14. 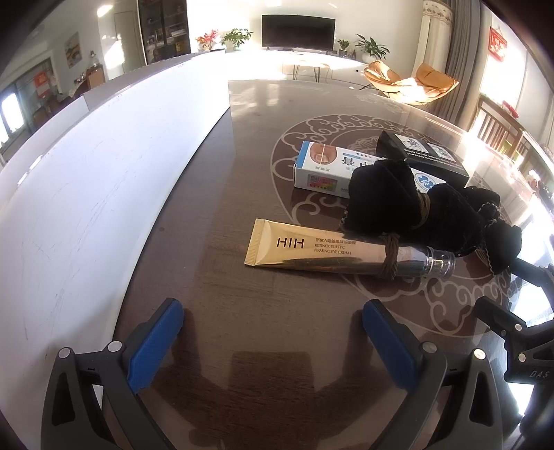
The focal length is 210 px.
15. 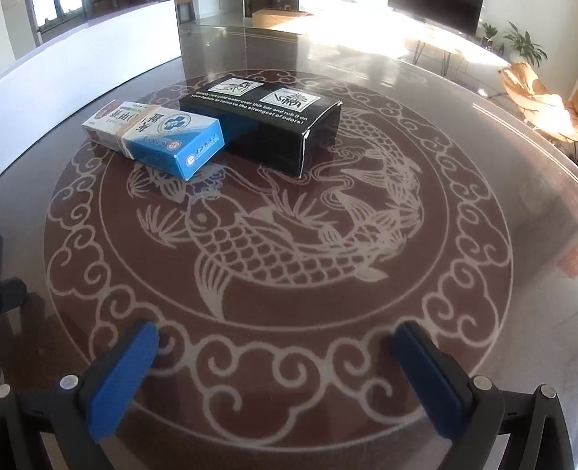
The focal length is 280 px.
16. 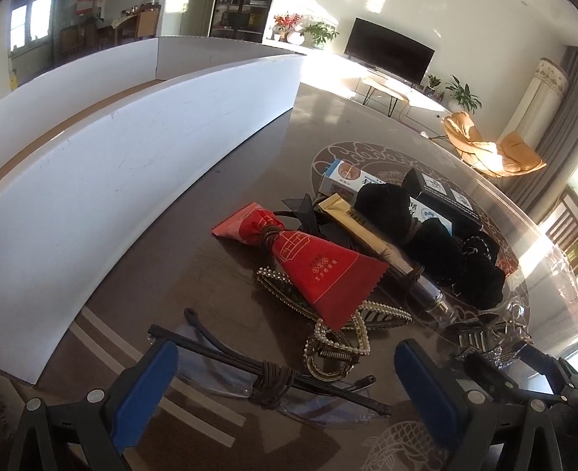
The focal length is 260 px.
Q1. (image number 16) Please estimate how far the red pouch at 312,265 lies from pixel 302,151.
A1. Pixel 302,151 lies at a distance from the red pouch at 312,265 of about 182 mm.

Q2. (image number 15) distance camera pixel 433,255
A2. The picture puts pixel 433,255 at a depth of 133 mm.

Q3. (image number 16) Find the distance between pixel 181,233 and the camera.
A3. From the lens, pixel 181,233 is about 173 mm away.

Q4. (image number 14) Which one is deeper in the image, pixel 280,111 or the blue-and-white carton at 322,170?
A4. Comparing the blue-and-white carton at 322,170 with pixel 280,111, the object at greater depth is pixel 280,111.

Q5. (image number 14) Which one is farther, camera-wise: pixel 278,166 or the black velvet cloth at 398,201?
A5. Between pixel 278,166 and the black velvet cloth at 398,201, the more distant from the lens is pixel 278,166.

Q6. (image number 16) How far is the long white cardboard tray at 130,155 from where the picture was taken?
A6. From the lens, the long white cardboard tray at 130,155 is about 127 mm away.

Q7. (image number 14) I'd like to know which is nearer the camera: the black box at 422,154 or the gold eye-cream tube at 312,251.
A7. Of the gold eye-cream tube at 312,251 and the black box at 422,154, the one nearer the lens is the gold eye-cream tube.

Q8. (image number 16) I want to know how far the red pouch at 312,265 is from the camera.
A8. Seen from the camera, the red pouch at 312,265 lies at a depth of 141 mm.

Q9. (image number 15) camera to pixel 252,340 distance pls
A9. Pixel 252,340 appears at a camera distance of 105 mm.

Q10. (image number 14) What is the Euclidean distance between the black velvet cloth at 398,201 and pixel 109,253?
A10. The black velvet cloth at 398,201 and pixel 109,253 are 169 mm apart.

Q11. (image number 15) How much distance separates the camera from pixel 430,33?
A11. Measured from the camera, pixel 430,33 is 1686 mm away.

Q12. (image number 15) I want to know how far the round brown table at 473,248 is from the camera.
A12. The camera is separated from the round brown table at 473,248 by 137 mm.

